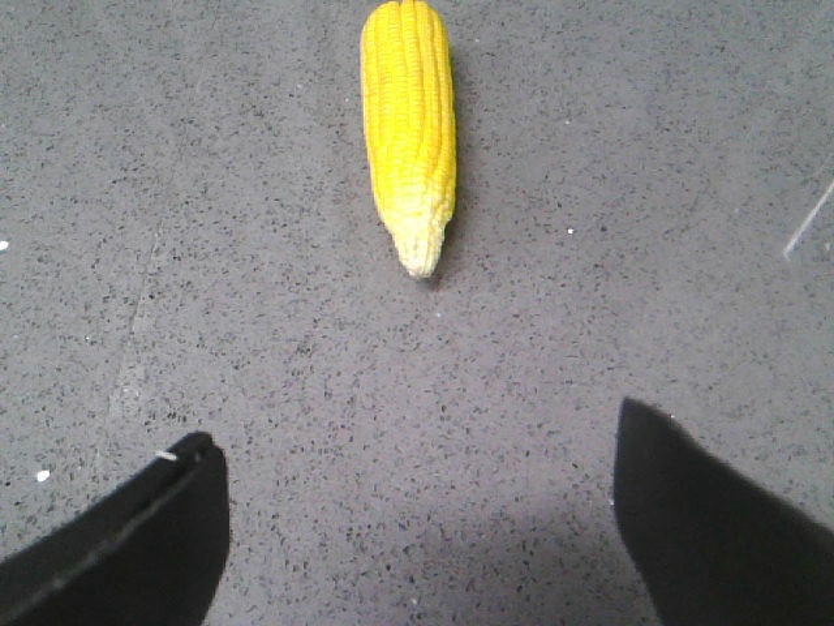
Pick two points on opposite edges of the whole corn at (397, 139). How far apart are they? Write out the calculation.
Real span ≈ 4.8 cm
Endpoints: (365, 142), (457, 136)
Span in pixels = sqrt((457 - 365)^2 + (142 - 136)^2) = 92 px
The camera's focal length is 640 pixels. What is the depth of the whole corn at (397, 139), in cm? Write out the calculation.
Distance from the camera = focal length * real span / span in pixels = 640 * 4.8 / 92 = 33.4 cm
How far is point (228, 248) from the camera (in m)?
0.336
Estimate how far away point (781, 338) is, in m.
0.306
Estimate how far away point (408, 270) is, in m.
0.301
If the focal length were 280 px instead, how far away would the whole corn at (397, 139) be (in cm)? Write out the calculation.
Distance from the camera = focal length * real span / span in pixels = 280 * 4.8 / 92 = 14.6 cm
